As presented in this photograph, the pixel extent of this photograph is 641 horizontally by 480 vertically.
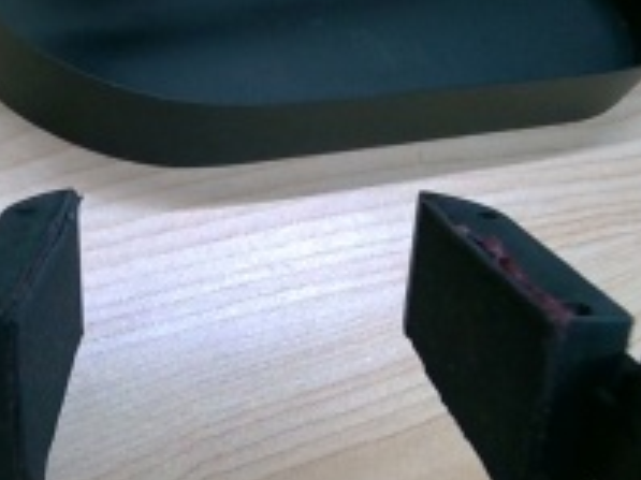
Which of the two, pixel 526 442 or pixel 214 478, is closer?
pixel 526 442

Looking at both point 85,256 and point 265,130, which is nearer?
point 85,256

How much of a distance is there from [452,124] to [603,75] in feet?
0.18

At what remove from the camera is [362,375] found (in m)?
0.20

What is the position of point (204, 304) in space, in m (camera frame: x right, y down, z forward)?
(-0.032, 0.017, 0.187)

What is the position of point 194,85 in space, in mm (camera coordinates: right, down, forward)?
(-41, -51, 225)

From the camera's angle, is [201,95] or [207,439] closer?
[207,439]

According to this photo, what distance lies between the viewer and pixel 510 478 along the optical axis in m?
0.08

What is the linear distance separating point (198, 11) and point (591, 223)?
155 millimetres

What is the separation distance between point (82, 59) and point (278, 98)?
67 mm

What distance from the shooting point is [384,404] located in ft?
0.64

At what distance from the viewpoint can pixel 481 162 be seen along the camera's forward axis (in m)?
0.26

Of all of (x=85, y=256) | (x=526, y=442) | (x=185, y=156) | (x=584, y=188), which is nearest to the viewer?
(x=526, y=442)

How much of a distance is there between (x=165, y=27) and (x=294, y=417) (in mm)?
138

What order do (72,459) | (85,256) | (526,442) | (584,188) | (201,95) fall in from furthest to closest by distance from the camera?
(584,188) > (201,95) > (85,256) > (72,459) > (526,442)

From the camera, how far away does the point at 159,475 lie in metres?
0.16

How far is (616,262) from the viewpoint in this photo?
256 mm

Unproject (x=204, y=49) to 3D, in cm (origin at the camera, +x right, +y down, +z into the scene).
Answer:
(-4.0, -6.5, 23.5)

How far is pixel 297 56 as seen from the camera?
0.820ft

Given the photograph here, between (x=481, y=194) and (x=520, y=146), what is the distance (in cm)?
3.3

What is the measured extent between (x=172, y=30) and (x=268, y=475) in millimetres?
148

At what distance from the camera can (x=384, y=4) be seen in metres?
0.28

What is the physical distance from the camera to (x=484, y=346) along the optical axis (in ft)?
0.29
